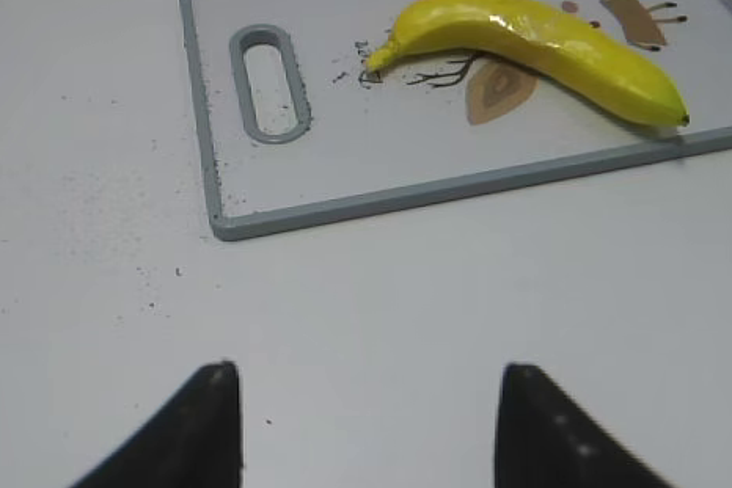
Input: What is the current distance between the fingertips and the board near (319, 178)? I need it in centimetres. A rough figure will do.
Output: 30cm from the fingertips.
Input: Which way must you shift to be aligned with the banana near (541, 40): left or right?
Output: Hmm, right.
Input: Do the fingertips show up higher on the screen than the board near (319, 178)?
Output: No.
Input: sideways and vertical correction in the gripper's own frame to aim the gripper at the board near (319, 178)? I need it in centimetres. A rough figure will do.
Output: Move the gripper 2cm to the left and 5cm down.
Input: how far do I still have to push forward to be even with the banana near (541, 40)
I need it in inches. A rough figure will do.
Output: Close to 14in.
